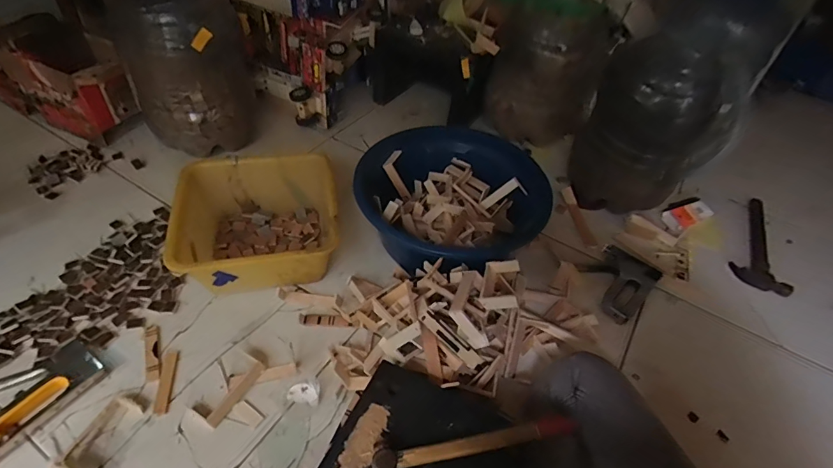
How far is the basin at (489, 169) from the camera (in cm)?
87.3
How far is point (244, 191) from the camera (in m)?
0.766
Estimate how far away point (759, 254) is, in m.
0.972
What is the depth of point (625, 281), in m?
0.858
